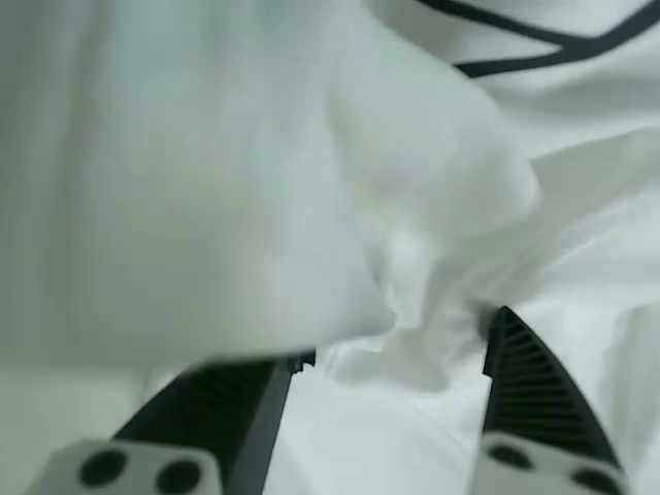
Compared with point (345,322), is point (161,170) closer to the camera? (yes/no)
yes
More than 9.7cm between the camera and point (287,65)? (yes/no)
yes
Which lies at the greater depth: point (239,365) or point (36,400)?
point (36,400)
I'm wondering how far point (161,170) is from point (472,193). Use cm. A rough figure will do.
9
